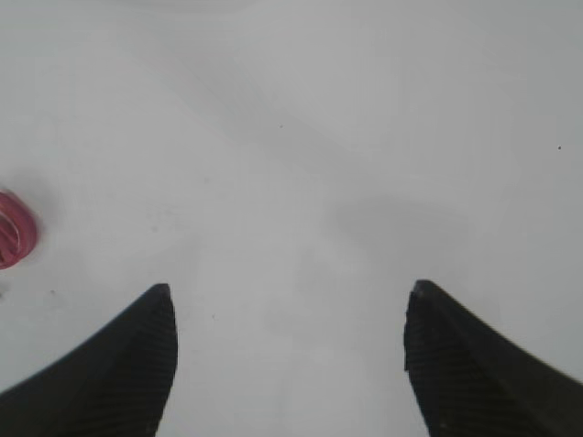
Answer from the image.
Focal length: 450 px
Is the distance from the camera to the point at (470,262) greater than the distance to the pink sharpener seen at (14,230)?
yes
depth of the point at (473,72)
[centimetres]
29.8 centimetres.
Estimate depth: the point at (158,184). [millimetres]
The camera is 280 millimetres from the point at (158,184).
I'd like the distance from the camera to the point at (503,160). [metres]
Somewhere near 0.314 metres.
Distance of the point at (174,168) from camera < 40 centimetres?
yes
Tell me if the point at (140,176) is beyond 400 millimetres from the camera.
no
